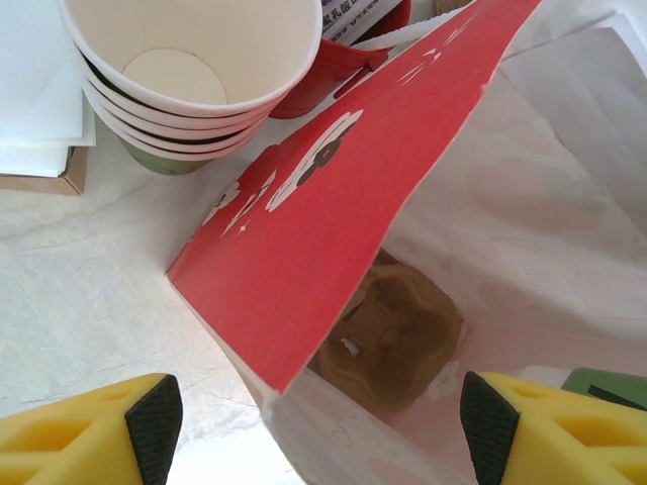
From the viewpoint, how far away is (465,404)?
9.2 cm

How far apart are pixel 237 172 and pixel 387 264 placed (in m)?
0.136

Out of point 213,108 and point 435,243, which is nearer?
point 213,108

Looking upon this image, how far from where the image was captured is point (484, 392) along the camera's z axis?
82mm

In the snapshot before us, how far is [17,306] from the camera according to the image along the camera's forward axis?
0.249 metres

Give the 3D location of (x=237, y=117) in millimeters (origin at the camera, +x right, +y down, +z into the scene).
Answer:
(-31, -48, 151)

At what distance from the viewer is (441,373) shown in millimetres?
306

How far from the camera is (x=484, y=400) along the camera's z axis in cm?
8.2

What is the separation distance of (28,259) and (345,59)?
0.235 meters

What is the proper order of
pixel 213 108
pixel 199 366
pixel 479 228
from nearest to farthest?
pixel 213 108, pixel 479 228, pixel 199 366

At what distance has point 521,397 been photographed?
75 millimetres

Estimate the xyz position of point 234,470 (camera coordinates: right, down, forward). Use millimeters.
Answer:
(-64, 172, 299)

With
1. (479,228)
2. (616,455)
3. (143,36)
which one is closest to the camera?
(616,455)

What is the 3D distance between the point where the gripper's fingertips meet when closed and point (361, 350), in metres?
0.247

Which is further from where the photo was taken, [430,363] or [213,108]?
[430,363]

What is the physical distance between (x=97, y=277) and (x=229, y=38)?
0.177 metres

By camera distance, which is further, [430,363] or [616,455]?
[430,363]

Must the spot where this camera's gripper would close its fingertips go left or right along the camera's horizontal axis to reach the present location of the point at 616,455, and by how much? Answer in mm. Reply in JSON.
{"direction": "right", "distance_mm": 43}

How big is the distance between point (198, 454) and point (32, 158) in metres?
0.225

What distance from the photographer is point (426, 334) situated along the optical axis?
0.317 m

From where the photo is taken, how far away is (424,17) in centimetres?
38.2

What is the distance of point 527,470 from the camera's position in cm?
6.6

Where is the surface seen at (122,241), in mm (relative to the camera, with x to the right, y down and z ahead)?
(-136, -1, 275)

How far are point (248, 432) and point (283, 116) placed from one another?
0.250 m

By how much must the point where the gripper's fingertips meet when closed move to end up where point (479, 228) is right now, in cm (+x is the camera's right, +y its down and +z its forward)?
(9.8, -4.4, 14.8)

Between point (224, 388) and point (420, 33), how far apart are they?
0.269 metres

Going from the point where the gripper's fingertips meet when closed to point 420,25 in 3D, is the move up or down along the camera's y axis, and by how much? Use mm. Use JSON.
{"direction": "up", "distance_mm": 150}
